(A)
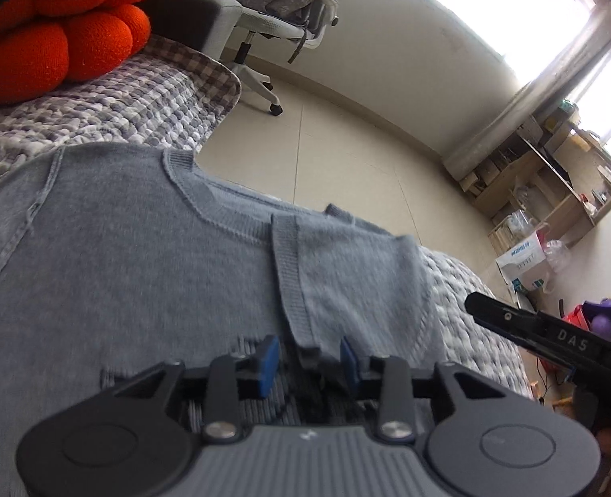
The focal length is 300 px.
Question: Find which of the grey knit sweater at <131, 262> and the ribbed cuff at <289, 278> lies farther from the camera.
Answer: ribbed cuff

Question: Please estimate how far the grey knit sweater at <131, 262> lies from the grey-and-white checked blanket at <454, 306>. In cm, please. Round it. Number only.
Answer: 31

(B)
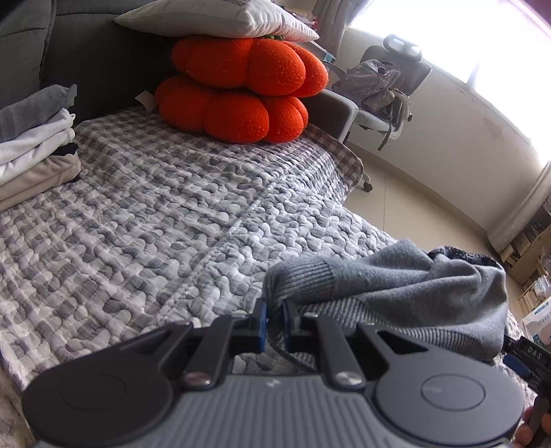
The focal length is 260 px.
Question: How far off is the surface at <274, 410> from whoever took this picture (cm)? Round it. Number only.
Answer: 5

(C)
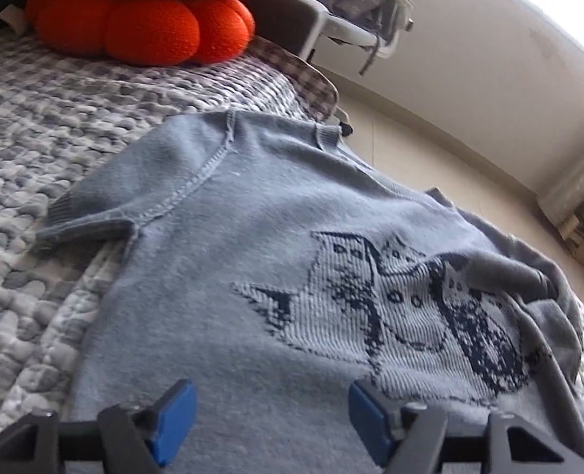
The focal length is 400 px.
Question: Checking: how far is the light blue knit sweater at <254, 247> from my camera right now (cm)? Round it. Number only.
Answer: 26

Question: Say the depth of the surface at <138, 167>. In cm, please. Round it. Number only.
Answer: 27

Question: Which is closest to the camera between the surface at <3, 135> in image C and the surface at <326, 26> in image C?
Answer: surface at <3, 135> in image C

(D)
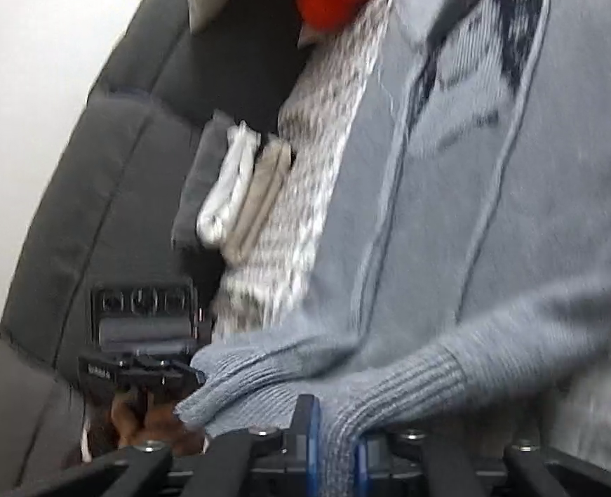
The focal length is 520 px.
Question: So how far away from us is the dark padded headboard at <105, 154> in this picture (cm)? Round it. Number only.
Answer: 97

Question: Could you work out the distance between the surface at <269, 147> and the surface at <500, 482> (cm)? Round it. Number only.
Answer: 72

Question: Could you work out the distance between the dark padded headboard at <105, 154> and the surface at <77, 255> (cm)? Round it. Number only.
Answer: 20

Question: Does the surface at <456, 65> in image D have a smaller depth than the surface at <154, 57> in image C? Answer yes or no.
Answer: Yes

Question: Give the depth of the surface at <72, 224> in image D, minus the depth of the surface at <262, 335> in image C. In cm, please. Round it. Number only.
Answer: 75

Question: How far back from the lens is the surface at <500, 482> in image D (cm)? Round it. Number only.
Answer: 8

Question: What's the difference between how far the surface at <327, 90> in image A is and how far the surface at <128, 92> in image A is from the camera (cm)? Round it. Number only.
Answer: 152

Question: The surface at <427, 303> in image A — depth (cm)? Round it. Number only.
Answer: 25

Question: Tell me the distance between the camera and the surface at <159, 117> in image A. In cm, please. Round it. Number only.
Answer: 35

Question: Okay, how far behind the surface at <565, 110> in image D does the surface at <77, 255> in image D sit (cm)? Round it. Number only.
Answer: 76

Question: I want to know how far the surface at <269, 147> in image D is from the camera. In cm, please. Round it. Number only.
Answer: 77

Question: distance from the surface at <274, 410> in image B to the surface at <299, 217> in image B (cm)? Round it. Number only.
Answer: 28

